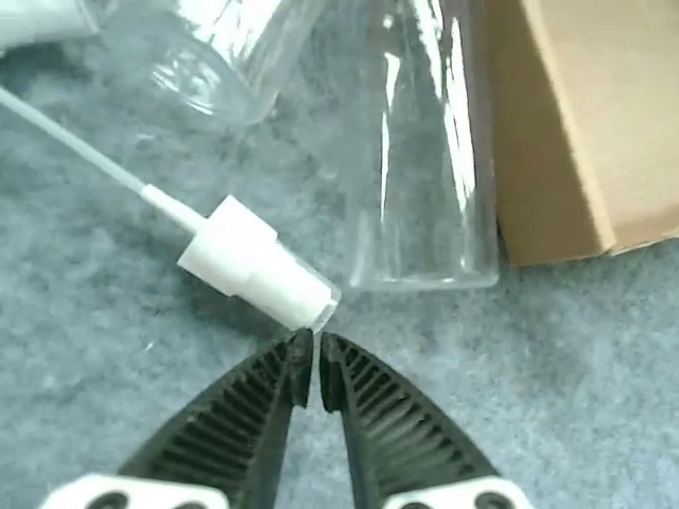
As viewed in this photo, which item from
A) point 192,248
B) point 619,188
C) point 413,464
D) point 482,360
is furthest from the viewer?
point 619,188

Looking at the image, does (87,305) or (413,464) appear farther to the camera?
(87,305)

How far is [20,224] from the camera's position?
125 mm

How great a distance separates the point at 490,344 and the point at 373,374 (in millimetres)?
66

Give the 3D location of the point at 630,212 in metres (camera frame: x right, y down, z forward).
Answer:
(0.105, -0.016, 0.181)

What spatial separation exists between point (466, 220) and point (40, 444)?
0.139m

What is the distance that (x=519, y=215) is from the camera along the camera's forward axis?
15.8cm

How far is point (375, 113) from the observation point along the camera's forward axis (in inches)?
6.16

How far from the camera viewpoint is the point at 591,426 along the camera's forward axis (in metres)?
0.169

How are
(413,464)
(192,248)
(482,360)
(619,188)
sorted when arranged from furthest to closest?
(619,188), (482,360), (192,248), (413,464)

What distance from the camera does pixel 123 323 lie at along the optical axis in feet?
0.425

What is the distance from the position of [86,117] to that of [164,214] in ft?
0.110

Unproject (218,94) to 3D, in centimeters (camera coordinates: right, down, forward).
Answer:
(-4.0, -4.8, 14.3)

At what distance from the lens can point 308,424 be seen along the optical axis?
141 millimetres

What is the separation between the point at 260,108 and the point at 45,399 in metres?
0.099

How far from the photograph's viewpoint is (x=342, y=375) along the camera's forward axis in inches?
4.24

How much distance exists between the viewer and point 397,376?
0.351ft

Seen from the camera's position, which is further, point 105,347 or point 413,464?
point 105,347

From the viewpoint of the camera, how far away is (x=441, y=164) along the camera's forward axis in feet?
0.531

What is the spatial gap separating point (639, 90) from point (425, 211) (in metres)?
0.106

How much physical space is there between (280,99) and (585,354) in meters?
0.136

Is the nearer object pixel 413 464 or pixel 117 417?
pixel 413 464

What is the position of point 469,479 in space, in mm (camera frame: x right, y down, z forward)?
(20, 38, 81)
